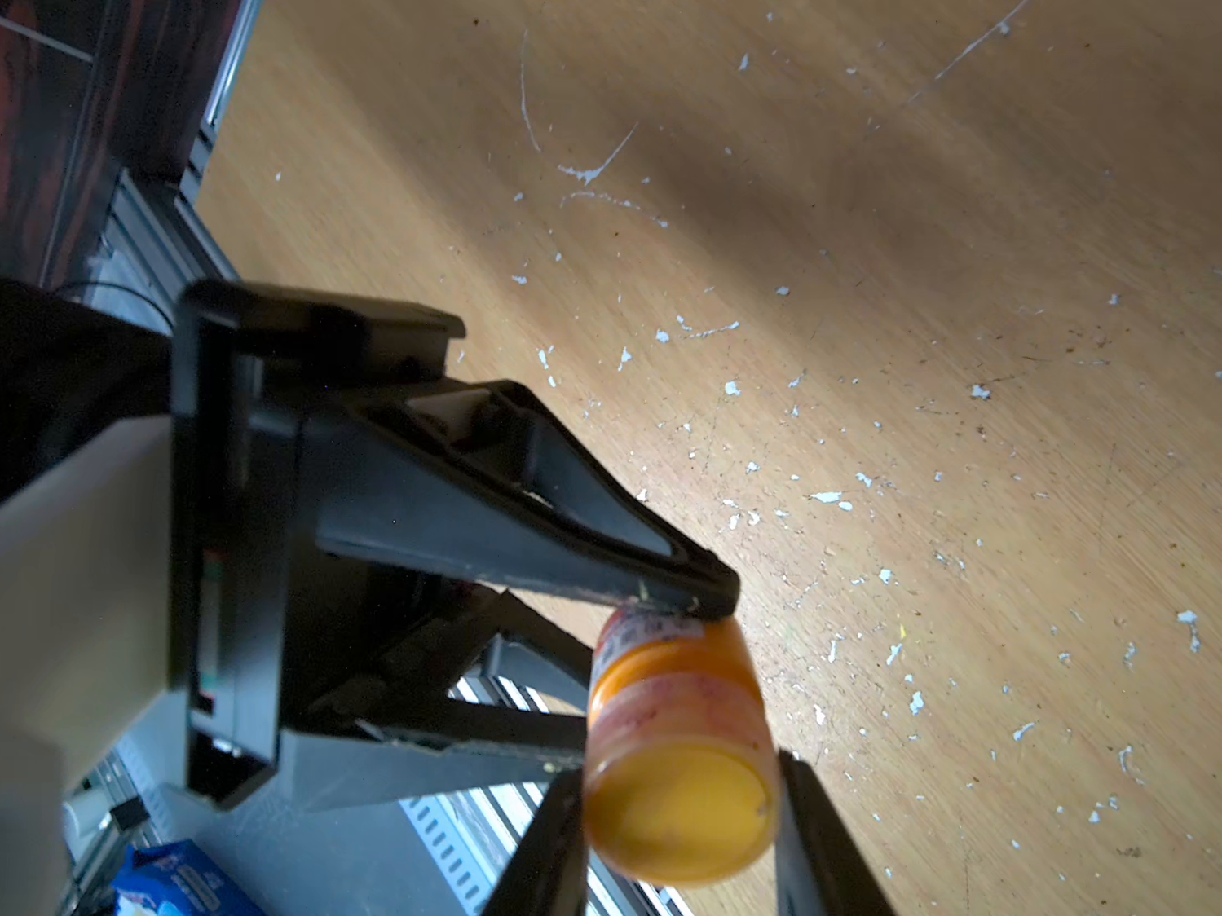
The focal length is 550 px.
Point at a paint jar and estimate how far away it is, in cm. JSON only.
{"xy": [683, 789], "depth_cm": 7.9}
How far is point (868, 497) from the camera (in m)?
0.267
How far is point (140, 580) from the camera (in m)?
0.094
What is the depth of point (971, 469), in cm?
24.8
